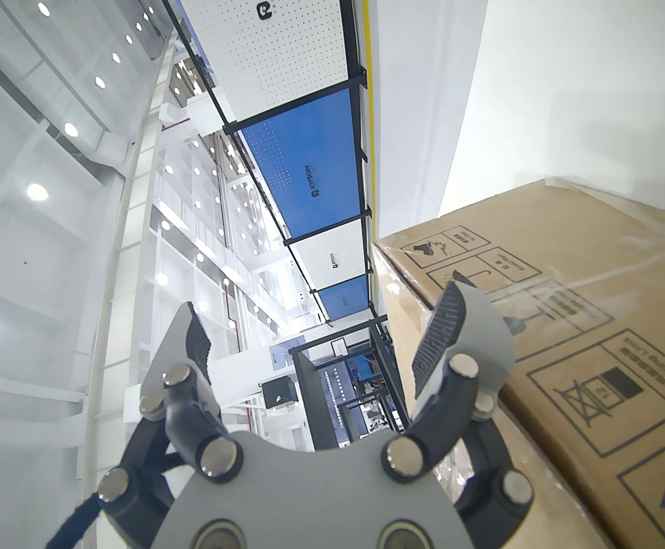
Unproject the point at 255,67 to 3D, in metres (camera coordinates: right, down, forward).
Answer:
(-0.518, -1.475, 1.675)

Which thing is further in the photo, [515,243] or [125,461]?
[515,243]

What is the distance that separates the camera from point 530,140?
196mm

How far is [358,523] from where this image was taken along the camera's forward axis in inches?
1.85

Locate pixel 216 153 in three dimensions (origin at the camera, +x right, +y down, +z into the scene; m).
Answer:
(-2.906, -3.147, 6.309)

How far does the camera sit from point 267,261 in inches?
239.82

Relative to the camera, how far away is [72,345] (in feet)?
9.418

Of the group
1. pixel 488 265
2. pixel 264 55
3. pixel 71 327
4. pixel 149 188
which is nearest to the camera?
pixel 488 265

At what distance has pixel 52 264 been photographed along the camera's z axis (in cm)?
305.4

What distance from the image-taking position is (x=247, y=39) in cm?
153.0

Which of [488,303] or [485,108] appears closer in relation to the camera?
[488,303]

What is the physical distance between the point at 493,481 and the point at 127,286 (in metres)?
4.201

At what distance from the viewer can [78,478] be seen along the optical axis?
2.415 meters

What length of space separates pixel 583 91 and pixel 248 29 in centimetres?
211.1

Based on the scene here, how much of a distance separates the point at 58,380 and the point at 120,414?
0.942 metres

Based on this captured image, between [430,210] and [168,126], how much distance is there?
546.0 cm

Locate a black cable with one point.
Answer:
(78, 514)

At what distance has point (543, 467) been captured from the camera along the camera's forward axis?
84mm
